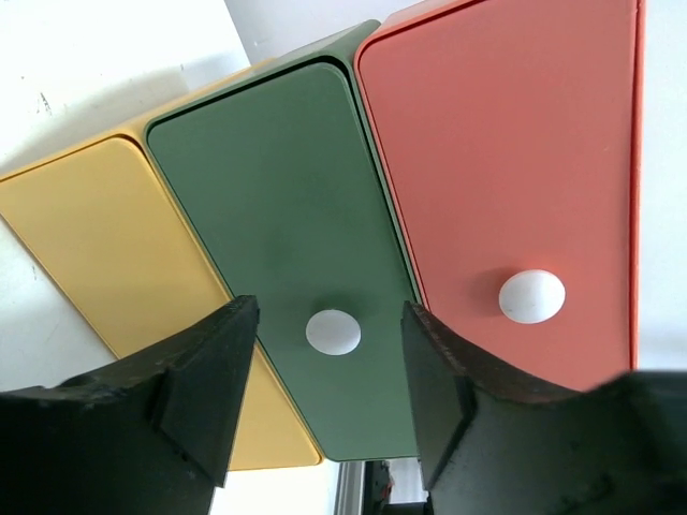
Q1. Given point (309, 79) and point (643, 307), return the one closer to the camera. Tell me briefly.
A1. Point (309, 79), I think.

Q2. Of point (214, 247) and point (116, 387), which is a longer way from the camera? Answer in a sentence.
A2. Point (214, 247) is more distant.

Q3. Which is nearer in depth, point (43, 182) or point (444, 92)? Answer in a sentence.
A3. It's point (444, 92).

Q4. Need depth of point (213, 135) from the camera. Tell me briefly.
A4. Roughly 13.2 centimetres.

Q5. Tell me the distance between point (43, 182) and point (213, 135). Tell me briefly.
A5. Best guess: 7.1 centimetres.

